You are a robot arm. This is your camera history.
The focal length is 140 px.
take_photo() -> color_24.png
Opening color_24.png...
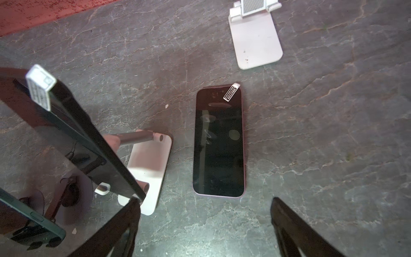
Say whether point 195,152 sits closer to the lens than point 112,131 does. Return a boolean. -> true
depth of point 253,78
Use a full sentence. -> Point 253,78 is at a depth of 0.227 metres.
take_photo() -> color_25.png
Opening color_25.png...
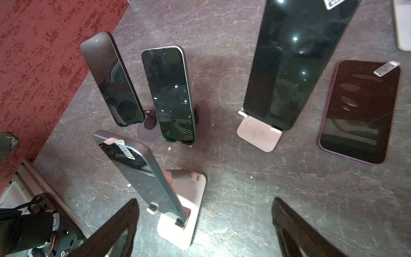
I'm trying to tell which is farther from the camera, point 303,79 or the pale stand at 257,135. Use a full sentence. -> Between point 303,79 and the pale stand at 257,135, the more distant from the lens is the pale stand at 257,135.
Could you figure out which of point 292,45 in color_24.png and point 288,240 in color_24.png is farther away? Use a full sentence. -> As for point 292,45 in color_24.png and point 288,240 in color_24.png, the farther away is point 292,45 in color_24.png.
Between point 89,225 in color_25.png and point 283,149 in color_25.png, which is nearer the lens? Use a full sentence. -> Between point 283,149 in color_25.png and point 89,225 in color_25.png, the lens is nearest to point 283,149 in color_25.png.
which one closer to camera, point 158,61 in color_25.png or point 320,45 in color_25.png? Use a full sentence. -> When point 158,61 in color_25.png and point 320,45 in color_25.png are compared by distance to the camera, the closer is point 320,45 in color_25.png.
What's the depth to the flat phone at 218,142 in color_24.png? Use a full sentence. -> The flat phone at 218,142 in color_24.png sits 0.206 metres from the camera.
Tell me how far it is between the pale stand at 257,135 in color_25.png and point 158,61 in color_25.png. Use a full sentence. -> Taking depth into account, the pale stand at 257,135 in color_25.png and point 158,61 in color_25.png are 0.192 metres apart.
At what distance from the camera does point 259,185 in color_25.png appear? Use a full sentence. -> The distance between the lens and point 259,185 in color_25.png is 0.228 metres.
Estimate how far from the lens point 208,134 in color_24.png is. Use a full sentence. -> The depth of point 208,134 in color_24.png is 0.213 metres.
